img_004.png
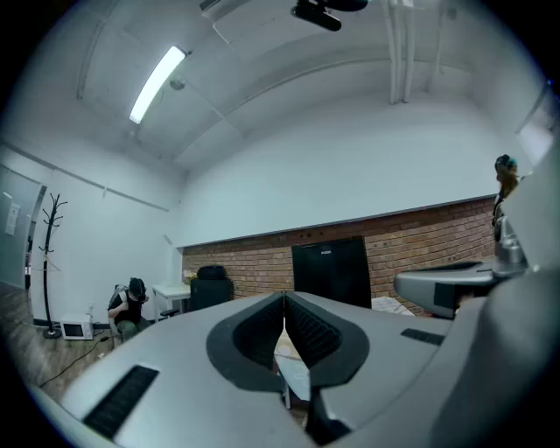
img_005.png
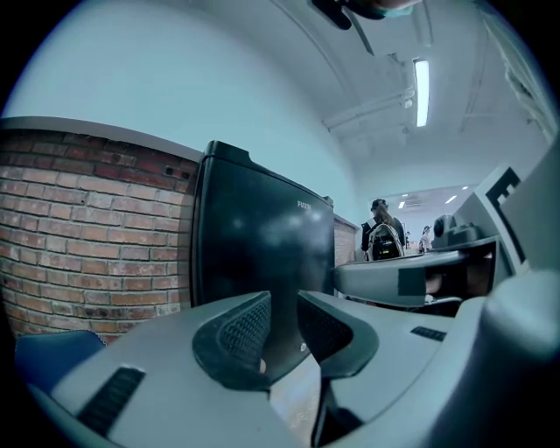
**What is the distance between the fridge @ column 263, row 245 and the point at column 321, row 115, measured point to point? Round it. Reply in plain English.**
I'd say 221 centimetres.

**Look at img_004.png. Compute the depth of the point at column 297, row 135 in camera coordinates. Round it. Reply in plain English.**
About 143 centimetres.

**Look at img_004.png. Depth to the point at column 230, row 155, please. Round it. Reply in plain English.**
I'd say 192 centimetres.

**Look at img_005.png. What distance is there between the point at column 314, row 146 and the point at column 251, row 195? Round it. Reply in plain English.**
About 134 centimetres, straight-line.

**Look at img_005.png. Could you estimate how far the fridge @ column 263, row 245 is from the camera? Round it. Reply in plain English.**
22 centimetres, roughly.

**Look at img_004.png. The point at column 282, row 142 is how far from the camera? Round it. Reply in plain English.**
150 centimetres from the camera.

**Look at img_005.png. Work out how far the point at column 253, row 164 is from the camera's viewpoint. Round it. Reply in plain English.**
Approximately 21 centimetres.

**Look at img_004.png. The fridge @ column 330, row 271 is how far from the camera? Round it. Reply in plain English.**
66 centimetres.

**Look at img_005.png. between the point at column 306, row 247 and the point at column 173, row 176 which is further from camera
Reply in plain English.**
Looks like the point at column 173, row 176.

